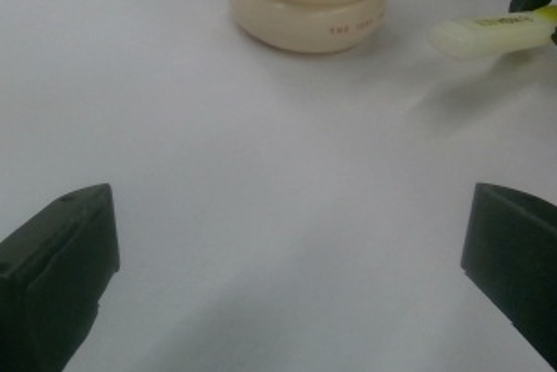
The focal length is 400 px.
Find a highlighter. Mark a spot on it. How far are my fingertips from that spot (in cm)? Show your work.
Where the fingertips would meet: pixel (284, 202), depth: about 11.4 cm
Highlighter: pixel (492, 33), depth: about 19.5 cm
Ahead = object depth - fingertip depth = 19.5 - 11.4 = 8.1 cm
Right of the fingertips: about 11.1 cm
Down from the fingertips: about -7.9 cm
Distance = sqrt(ahead^2 + right^2 + down^2) = sqrt(8.1^2 + 11.1^2 + (-7.9)^2) = 15.9 cm
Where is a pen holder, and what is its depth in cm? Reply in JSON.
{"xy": [311, 0], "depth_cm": 21.7}
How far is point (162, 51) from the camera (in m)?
0.241
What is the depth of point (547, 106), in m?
0.229
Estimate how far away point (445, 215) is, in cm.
17.3
